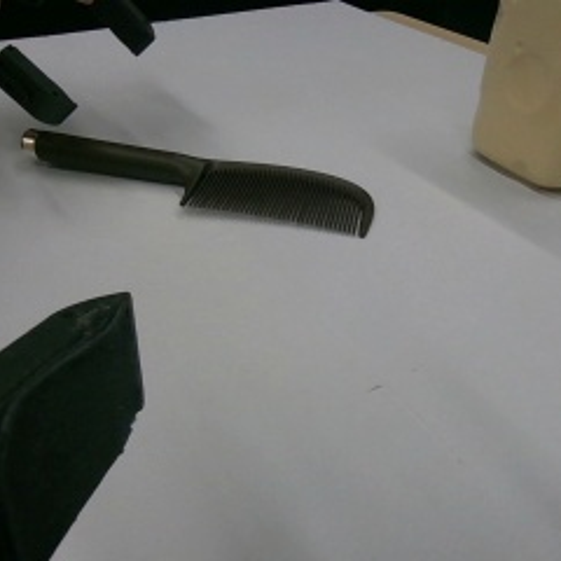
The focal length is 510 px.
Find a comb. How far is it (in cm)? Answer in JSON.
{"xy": [284, 192], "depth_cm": 29.9}
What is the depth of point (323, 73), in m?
0.482
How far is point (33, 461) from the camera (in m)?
0.059
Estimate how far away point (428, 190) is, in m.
0.321
